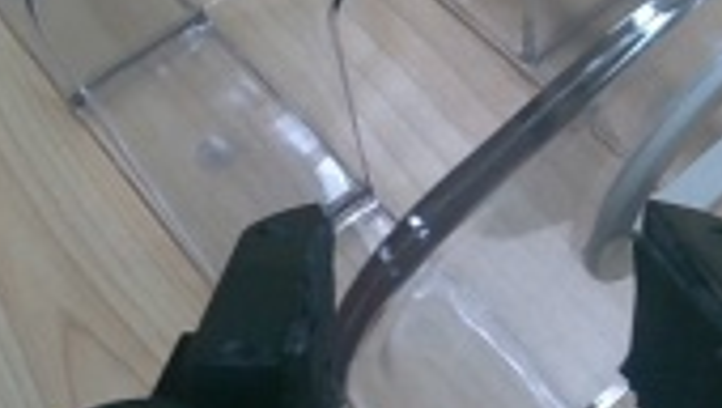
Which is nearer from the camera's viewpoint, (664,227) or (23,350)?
(664,227)

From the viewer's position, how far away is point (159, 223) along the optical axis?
0.246m

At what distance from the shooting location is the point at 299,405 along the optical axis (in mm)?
75

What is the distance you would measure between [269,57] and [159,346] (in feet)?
0.291

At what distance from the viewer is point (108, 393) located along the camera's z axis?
22.5 centimetres

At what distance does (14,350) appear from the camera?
0.769 ft

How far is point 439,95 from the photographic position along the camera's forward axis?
0.252 meters

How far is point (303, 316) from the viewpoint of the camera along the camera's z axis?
8.1 cm

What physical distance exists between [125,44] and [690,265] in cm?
22.0

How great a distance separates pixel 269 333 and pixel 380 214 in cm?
16.1

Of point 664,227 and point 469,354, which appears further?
point 469,354

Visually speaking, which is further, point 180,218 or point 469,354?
point 180,218

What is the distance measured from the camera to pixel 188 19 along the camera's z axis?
0.277m

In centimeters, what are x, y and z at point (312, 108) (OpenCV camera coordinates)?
(-1.3, -2.6, 25.6)

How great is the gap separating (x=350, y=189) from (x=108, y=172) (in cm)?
6.7

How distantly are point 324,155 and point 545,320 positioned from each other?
74 millimetres

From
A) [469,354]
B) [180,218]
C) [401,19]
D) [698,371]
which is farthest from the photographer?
[401,19]

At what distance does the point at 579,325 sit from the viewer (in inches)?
8.42

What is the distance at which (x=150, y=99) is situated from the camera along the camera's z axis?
0.870 feet

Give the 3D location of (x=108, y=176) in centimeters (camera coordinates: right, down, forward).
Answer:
(-6.8, -0.7, 25.5)

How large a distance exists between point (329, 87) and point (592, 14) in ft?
0.250

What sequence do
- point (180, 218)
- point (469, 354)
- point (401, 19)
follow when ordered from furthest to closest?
1. point (401, 19)
2. point (180, 218)
3. point (469, 354)

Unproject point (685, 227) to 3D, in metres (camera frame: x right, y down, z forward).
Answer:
(0.033, 0.002, 0.093)
